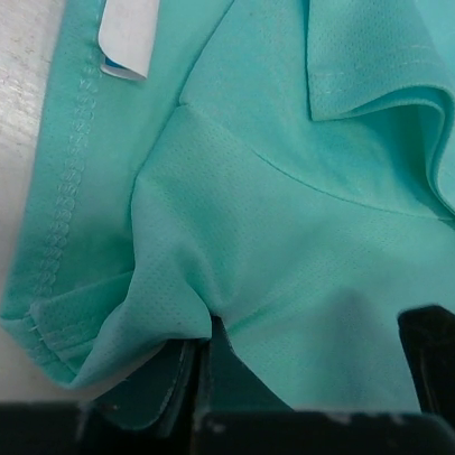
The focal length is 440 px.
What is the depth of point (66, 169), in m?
0.124
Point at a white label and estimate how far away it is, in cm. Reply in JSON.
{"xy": [127, 33], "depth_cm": 12.3}
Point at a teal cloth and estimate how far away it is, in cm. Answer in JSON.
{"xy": [304, 179], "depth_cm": 15.9}
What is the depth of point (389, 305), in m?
0.192
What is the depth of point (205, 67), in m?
0.137
